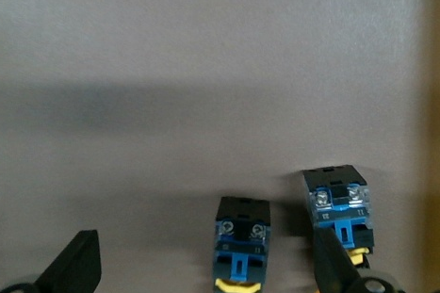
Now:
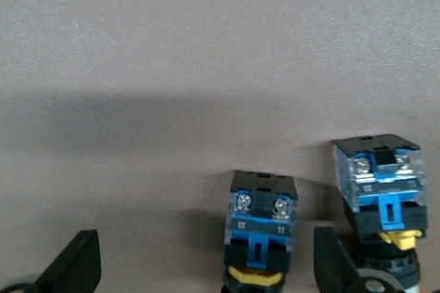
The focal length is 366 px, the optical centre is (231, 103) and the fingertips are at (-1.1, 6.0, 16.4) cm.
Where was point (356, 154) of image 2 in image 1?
[316, 188]
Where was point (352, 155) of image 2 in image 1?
[313, 190]
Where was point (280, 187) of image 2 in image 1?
[257, 213]
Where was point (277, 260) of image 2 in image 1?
[255, 273]
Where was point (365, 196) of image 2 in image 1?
[323, 222]
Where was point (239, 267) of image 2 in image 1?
[225, 279]
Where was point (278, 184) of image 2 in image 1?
[255, 210]
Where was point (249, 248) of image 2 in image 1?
[232, 265]
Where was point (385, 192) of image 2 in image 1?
[340, 219]
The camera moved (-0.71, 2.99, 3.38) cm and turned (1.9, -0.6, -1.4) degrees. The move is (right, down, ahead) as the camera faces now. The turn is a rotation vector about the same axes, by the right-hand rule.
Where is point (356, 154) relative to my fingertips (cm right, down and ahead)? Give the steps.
Same point in image 1: (316, 188)
Lens distortion: small
Without the rotation = (316, 188) rotated by (-1.9, 0.6, 1.4) degrees = (319, 203)
Shift in y = 203 − 154 = 49 px
Pixels from centre = 203 − 103 = 100 px
Depth = (focal length × move down − pixels from centre × move ahead) ÷ shift = (366 × 2.99 − 100 × 3.38) ÷ 49 = (1094.34 − 338) ÷ 49 = 756.34 ÷ 49 = 15.4 cm
Right of the camera = (x − centre x) × depth ÷ focal length = (356 − 231) × 15.4 ÷ 366 = 5.3 cm
Down from the camera = (y − centre y) × depth ÷ focal length = (154 − 103) × 15.4 ÷ 366 = 2.1 cm
From the fingertips = (right, down, depth) − fingertips = (5.3, 2.1, 15.4) − (-1.1, 6.0, 16.4) = (6.4, -3.9, -1.0) cm
Would closing now pinch that exact spot? no
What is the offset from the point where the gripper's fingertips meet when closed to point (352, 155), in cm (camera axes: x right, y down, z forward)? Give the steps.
Same point in image 1: (313, 190)
Lens distortion: small
Without the rotation = (313, 190) rotated by (-1.9, 0.6, 1.4) degrees = (315, 205)
Shift in y = 205 − 155 = 50 px
Pixels from centre = 205 − 103 = 102 px
Depth = (focal length × move down − pixels from centre × move ahead) ÷ shift = (366 × 2.99 − 102 × 3.38) ÷ 50 = (1094.34 − 344.76) ÷ 50 = 749.58 ÷ 50 = 15.0 cm
Right of the camera = (x − centre x) × depth ÷ focal length = (352 − 231) × 15.0 ÷ 366 = 5.0 cm
Down from the camera = (y − centre y) × depth ÷ focal length = (155 − 103) × 15.0 ÷ 366 = 2.1 cm
From the fingertips = (right, down, depth) − fingertips = (5.0, 2.1, 15.0) − (-1.1, 6.0, 16.4) = (6.1, -3.9, -1.4) cm
Would closing now pinch that exact spot? no
